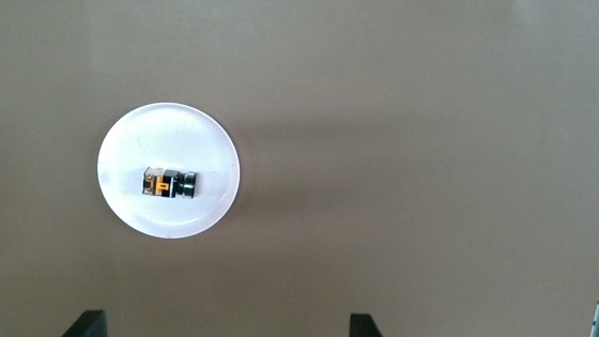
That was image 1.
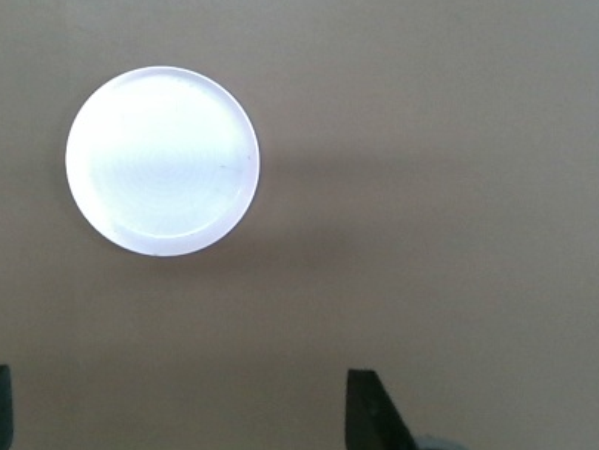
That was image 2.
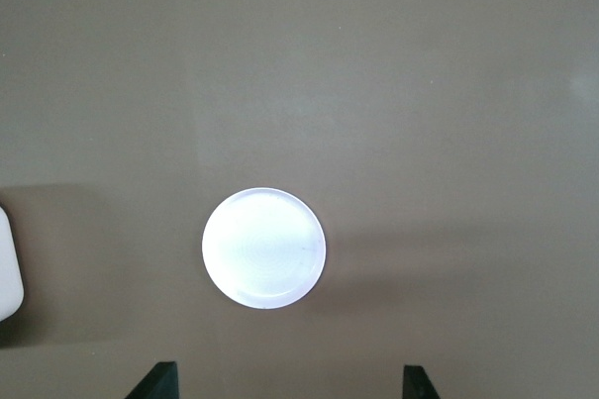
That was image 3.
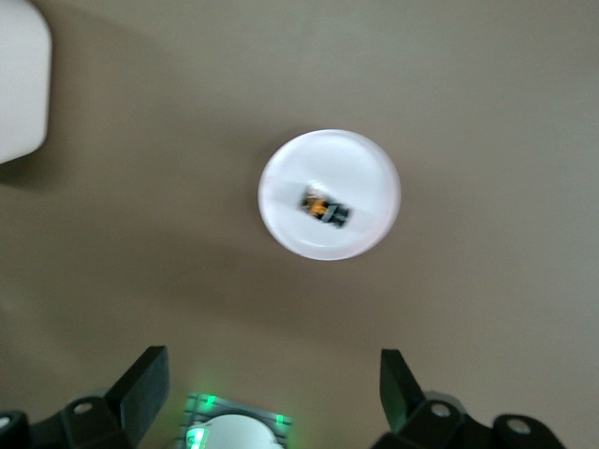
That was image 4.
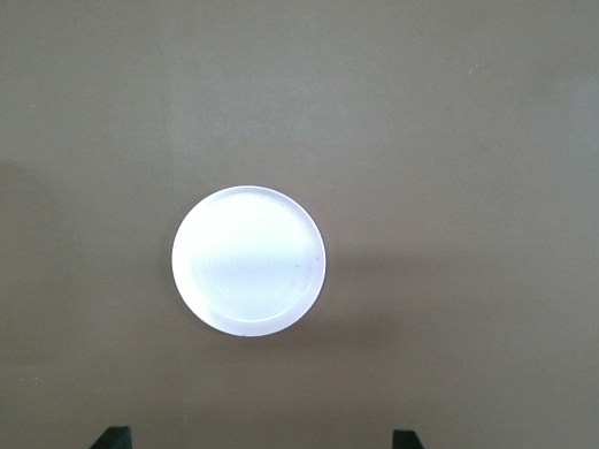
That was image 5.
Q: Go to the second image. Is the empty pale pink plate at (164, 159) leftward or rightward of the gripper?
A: Left
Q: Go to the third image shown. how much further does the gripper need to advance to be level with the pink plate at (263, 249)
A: 42.4 centimetres
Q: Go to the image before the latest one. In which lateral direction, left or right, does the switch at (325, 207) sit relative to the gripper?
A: Right
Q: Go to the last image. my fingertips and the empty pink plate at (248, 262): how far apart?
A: 39.8 centimetres
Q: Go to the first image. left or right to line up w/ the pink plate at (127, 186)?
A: Left
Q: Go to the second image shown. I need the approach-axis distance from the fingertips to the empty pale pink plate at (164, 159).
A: 40.5 centimetres
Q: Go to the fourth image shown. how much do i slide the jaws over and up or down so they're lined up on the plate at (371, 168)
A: Right by 10.7 centimetres, up by 10.0 centimetres
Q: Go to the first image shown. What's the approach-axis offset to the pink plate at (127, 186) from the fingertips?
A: 39.8 centimetres
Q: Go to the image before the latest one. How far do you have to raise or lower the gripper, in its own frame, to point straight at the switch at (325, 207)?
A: Up by 4.8 centimetres
